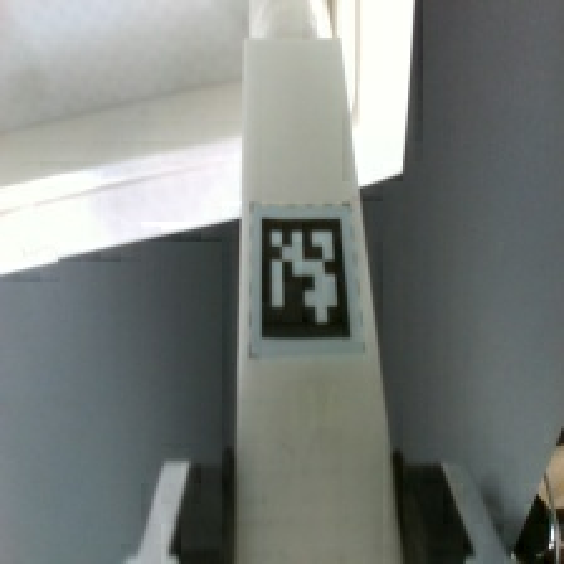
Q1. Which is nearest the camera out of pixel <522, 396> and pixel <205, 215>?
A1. pixel <205, 215>

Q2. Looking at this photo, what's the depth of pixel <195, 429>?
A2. around 33.1 centimeters

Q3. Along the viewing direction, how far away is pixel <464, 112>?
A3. around 20.9 centimeters

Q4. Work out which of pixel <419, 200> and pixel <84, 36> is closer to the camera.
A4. pixel <84, 36>

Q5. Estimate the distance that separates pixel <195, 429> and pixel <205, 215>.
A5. around 17.0 centimeters

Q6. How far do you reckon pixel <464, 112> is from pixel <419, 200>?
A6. around 3.7 centimeters

